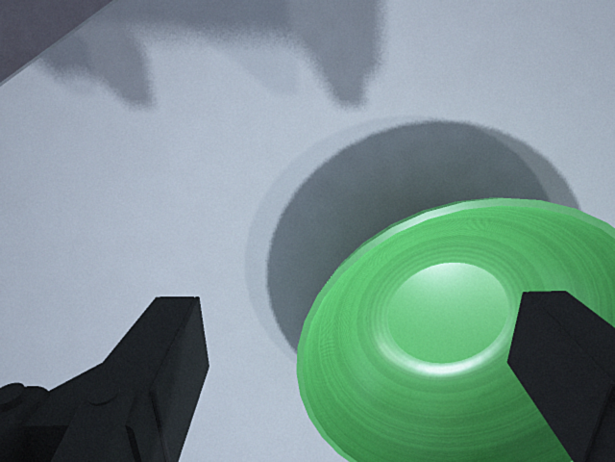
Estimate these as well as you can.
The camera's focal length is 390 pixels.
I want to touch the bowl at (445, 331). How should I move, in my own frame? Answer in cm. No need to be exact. 7 cm right, 8 cm down and 10 cm forward, gripper frame.
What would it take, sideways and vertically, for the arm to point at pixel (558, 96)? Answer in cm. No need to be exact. Translate 10 cm right and 5 cm up.
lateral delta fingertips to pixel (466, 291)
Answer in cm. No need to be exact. Around 7 cm right.
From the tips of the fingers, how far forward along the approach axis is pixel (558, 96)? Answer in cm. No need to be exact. 11 cm or so.
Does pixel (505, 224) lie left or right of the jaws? For pixel (505, 224), it's right.
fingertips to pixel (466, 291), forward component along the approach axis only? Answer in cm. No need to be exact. Approx. 10 cm.
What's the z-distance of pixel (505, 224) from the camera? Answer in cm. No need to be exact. It's roughly 18 cm from the lens.
